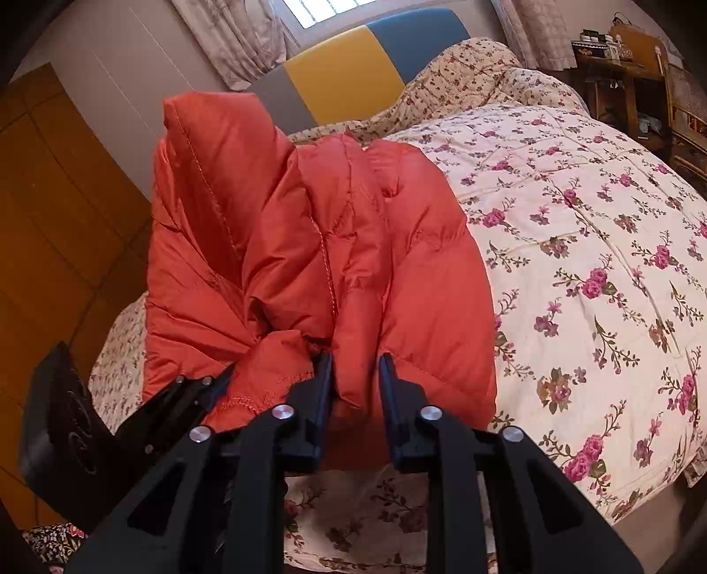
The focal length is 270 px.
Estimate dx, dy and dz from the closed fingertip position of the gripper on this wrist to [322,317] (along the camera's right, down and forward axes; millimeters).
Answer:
(-16, -26, 7)

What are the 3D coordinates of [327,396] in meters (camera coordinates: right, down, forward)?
(-0.009, 0.035, 0.092)

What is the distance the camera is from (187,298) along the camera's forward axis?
17.2 centimetres

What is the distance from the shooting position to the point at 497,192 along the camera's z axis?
0.831 ft

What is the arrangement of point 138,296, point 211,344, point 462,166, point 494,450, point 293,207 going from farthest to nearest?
point 138,296, point 462,166, point 211,344, point 293,207, point 494,450

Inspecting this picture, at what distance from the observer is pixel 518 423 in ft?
0.410

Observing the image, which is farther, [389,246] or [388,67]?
[388,67]

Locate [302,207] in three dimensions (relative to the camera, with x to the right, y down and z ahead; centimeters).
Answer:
(-2.8, -4.9, 14.3)

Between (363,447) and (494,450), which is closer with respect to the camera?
(494,450)

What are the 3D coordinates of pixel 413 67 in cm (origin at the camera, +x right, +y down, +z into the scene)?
(23.1, -86.9, 73.7)

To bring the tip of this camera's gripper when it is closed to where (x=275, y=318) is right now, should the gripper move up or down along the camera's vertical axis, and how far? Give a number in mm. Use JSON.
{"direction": "up", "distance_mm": 25}

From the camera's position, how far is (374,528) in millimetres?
122

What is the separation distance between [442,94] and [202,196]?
1.036 meters

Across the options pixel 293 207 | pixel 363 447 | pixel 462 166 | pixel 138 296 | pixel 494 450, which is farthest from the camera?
pixel 138 296

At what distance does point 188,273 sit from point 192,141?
95 mm

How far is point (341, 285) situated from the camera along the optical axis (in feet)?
0.447

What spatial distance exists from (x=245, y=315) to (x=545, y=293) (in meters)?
0.209

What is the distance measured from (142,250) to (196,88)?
1.035 m

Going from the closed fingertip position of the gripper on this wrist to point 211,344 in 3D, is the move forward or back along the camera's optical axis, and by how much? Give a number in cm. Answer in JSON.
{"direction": "forward", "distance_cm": 3.9}

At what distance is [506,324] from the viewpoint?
0.552ft

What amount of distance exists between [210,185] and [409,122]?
0.932 meters

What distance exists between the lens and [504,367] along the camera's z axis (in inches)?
5.95

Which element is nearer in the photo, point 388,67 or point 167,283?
point 167,283

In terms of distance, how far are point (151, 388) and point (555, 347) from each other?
0.981 feet

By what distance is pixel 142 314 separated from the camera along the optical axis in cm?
59.1

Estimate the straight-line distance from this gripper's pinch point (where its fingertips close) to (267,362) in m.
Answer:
0.044

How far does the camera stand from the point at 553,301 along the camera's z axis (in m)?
0.158
